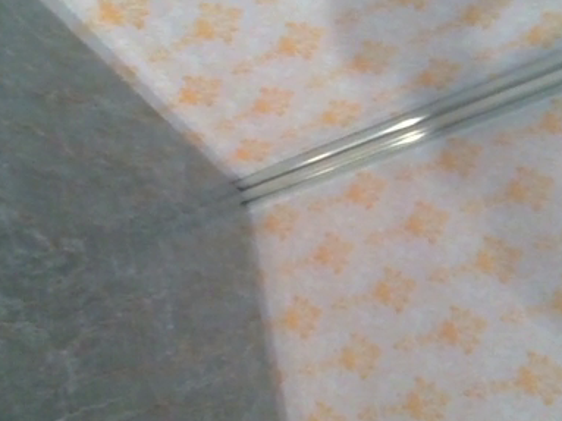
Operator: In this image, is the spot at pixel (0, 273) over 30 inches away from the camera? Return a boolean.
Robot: False
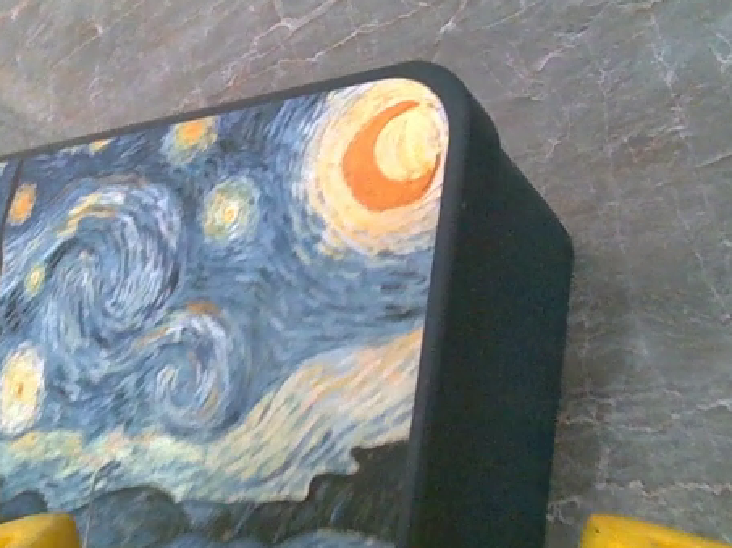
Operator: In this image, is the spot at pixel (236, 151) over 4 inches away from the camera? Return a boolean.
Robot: True
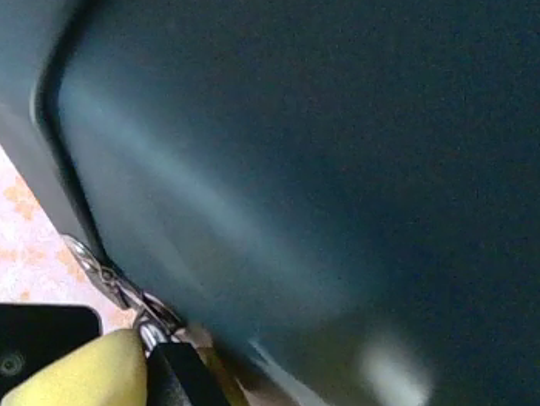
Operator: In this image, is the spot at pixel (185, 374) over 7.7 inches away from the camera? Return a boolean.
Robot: False
